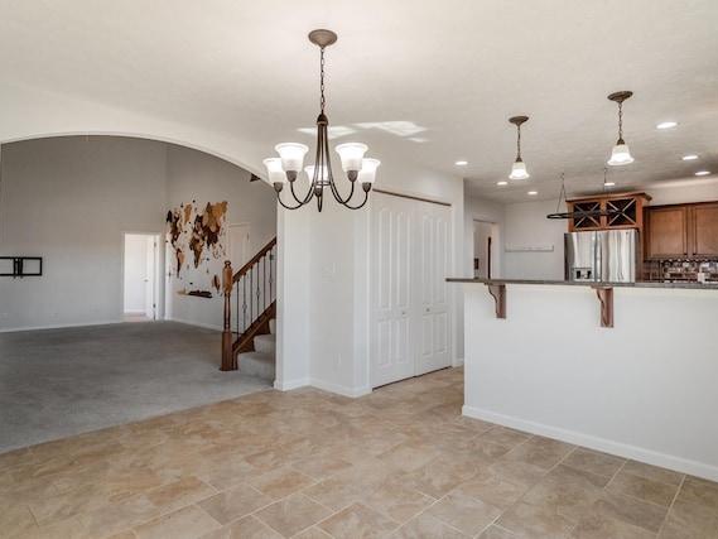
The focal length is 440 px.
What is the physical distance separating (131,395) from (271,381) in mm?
1445

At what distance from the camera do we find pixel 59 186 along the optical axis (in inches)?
359

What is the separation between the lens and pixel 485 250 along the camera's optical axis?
8950 mm

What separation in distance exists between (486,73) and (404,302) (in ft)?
9.54

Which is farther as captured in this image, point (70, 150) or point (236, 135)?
point (70, 150)

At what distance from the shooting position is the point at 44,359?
20.4ft

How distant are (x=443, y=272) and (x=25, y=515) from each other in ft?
15.4

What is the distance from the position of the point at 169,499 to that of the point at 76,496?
0.55 meters

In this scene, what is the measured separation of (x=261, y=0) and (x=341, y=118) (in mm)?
1672

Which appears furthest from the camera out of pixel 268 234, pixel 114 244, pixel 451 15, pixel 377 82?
pixel 114 244

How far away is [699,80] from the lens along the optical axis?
9.66 feet

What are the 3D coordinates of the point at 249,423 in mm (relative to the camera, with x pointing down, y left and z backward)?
(1320, 941, -3804)

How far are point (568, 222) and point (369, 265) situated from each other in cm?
424

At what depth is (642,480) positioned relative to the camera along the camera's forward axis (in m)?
2.78

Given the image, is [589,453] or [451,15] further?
[589,453]

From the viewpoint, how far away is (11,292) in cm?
860

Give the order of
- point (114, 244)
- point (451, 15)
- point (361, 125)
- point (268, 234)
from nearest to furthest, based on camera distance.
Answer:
point (451, 15) < point (361, 125) < point (268, 234) < point (114, 244)

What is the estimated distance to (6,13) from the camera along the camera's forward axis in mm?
2222

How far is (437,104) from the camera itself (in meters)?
3.42

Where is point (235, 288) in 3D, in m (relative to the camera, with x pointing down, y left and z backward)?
(0.36, 2.38, -8.53)

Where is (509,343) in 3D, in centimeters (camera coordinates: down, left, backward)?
(63, -128, -376)

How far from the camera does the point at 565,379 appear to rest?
3.43 m
